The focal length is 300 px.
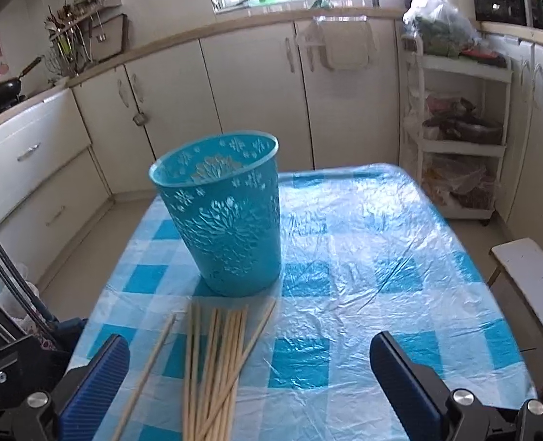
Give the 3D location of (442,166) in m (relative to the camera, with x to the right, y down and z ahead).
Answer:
(0.626, -0.214, 0.953)

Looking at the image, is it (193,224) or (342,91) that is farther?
(342,91)

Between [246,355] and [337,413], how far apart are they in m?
0.105

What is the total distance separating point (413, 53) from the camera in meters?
0.739

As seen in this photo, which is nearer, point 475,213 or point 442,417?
point 442,417

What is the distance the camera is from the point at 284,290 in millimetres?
336

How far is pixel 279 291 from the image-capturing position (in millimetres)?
336

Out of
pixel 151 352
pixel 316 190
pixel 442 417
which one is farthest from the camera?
pixel 316 190

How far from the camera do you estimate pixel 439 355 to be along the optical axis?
22.7 cm

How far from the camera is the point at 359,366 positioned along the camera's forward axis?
0.786 ft

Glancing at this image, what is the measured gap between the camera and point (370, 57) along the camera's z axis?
855mm

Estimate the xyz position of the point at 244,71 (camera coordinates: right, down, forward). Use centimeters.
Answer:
(-9.3, -58.2, 104.8)

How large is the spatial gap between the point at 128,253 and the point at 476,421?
1.569 feet

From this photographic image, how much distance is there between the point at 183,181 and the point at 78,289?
1012 mm

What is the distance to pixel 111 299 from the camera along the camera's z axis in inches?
13.99

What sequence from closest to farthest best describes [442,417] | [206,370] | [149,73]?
[442,417] < [206,370] < [149,73]

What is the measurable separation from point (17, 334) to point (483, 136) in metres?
1.326

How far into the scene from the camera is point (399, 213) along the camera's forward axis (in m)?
0.417

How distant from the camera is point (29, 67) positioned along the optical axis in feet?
3.132

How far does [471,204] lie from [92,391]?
1204mm

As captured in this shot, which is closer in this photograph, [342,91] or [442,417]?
[442,417]

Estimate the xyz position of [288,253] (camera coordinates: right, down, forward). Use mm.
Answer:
(22, 43, 389)

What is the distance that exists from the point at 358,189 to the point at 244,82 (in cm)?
80.3
